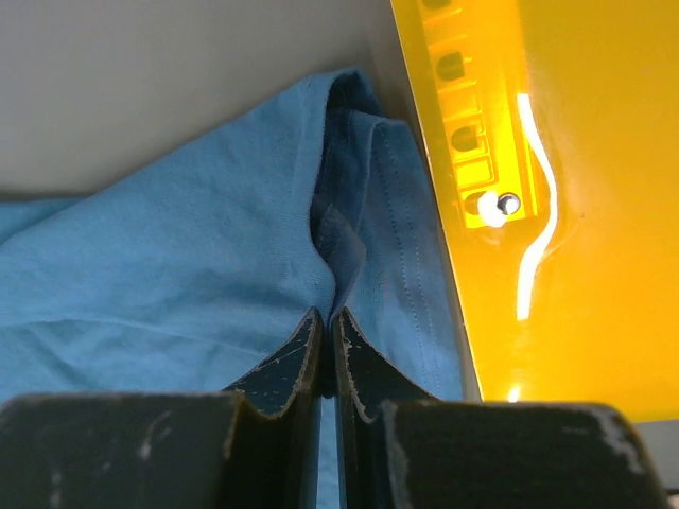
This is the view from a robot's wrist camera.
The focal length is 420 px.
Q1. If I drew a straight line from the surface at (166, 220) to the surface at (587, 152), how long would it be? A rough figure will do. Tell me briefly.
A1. I'd say 18 cm.

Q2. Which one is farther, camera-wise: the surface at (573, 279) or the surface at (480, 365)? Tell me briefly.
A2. The surface at (480, 365), it's more distant.

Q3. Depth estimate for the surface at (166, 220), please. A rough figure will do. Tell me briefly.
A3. Maybe 20 cm.

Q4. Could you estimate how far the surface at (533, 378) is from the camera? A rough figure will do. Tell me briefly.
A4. Roughly 19 cm.

